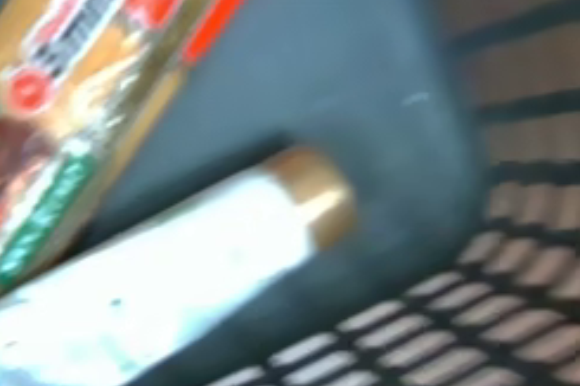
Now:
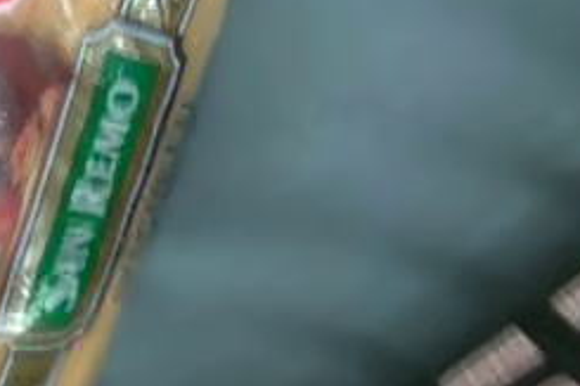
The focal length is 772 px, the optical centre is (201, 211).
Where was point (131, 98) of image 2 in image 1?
[79, 174]
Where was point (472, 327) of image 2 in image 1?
[233, 362]
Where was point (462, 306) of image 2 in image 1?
[229, 351]
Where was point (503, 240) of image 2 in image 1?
[259, 318]
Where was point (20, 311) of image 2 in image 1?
out of view
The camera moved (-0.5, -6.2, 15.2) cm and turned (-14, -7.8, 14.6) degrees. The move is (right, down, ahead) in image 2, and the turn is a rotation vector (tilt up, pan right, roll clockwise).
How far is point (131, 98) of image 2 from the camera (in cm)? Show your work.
Same point in image 1: (79, 174)
Lens distortion: small
Corrected for the turn = (79, 174) rotated by (14, 7.8, -14.6) degrees = (152, 2)
Disparity in y = 2 - 98 = -96 px
Pixels from centre = 2 - 211 = -209 px
Depth = (focal length * move down - pixels from centre * move ahead) / disparity = (772 * (-6.2) - (-209) * 15.2) / (-96) = (-4786.4 - (-3176.8)) / (-96) = -1609.6 / (-96) = 16.8 cm
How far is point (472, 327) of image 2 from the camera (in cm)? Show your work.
Same point in image 1: (233, 362)
Lens distortion: small
Corrected for the turn = (233, 362) rotated by (14, 7.8, -14.6) degrees = (351, 148)
Disparity in y = 148 - 327 = -179 px
Pixels from centre = 148 - 211 = -63 px
Depth = (focal length * move down - pixels from centre * move ahead) / disparity = (772 * (-6.2) - (-63) * 15.2) / (-179) = (-4786.4 - (-957.6)) / (-179) = -3828.8 / (-179) = 21.4 cm
